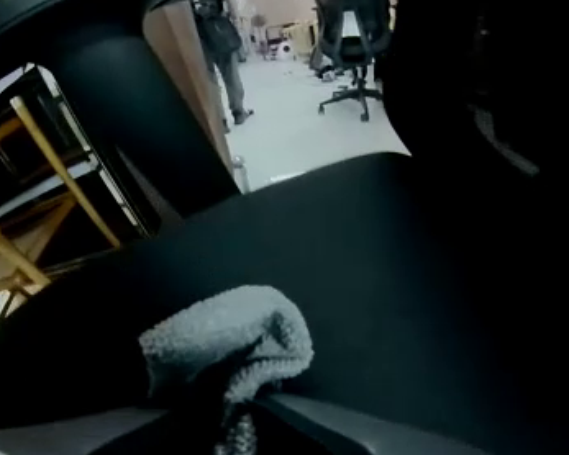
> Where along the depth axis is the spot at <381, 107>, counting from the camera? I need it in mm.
2113 mm
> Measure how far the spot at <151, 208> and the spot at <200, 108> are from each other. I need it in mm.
329 mm
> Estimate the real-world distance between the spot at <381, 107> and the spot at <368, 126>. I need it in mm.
488 mm
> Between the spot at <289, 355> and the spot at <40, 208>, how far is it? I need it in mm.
745 mm
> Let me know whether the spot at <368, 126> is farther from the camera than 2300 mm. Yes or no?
No
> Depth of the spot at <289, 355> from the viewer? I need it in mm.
95 mm
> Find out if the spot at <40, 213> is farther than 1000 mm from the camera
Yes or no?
No
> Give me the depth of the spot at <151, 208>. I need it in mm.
677 mm
